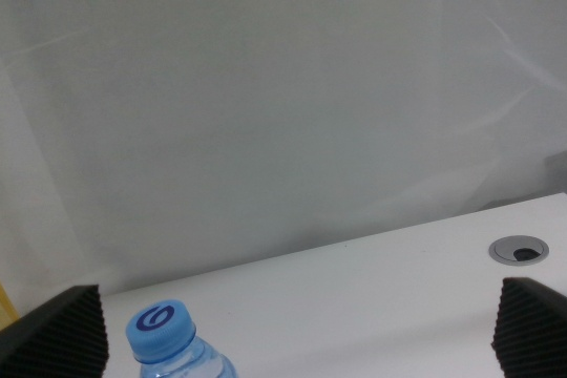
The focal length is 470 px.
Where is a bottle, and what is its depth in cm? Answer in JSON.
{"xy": [174, 355], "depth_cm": 22.5}
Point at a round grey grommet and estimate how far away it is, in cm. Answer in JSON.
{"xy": [520, 250], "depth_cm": 48.1}
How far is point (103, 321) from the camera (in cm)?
12.1
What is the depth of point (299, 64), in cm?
52.3
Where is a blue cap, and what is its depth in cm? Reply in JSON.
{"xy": [161, 327], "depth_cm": 22.5}
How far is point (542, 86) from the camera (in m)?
0.565
